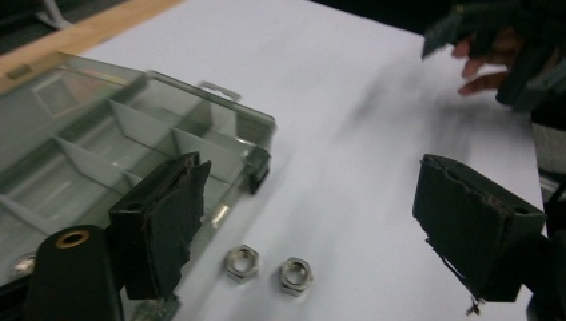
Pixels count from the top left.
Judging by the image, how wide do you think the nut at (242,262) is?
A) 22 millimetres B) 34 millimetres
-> A) 22 millimetres
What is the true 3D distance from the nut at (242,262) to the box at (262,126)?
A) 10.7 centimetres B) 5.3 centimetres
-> A) 10.7 centimetres
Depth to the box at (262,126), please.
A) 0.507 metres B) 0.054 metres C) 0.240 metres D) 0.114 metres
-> C) 0.240 metres
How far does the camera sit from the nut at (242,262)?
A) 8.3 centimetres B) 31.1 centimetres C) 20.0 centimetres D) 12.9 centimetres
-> C) 20.0 centimetres
